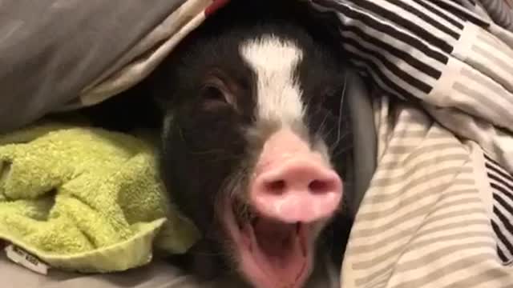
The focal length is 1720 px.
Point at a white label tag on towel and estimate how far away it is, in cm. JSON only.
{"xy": [26, 259], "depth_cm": 82.1}
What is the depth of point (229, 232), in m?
0.837
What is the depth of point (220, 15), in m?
0.888
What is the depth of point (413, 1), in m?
0.857
